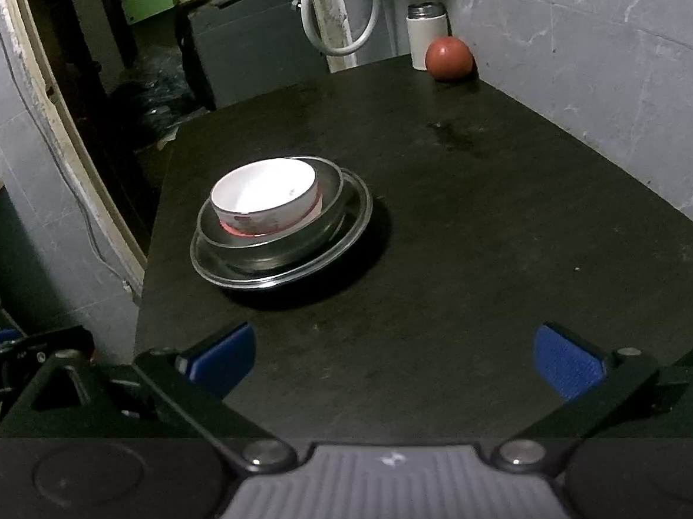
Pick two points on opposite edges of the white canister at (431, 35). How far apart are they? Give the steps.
Physical span ≈ 6.7 cm
Endpoints: (408, 38), (449, 33)
Span in pixels = sqrt((449 - 408)^2 + (38 - 33)^2) = 41 px
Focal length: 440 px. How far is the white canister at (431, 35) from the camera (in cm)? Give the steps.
Depth = focal length * physical span / span in pixels = 440 * 6.7 / 41 = 71.9 cm
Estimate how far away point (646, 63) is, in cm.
32.7
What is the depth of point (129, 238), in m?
1.089
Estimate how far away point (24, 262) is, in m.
0.924
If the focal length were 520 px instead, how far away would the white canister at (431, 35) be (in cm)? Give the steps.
Depth = focal length * physical span / span in pixels = 520 * 6.7 / 41 = 85.0 cm
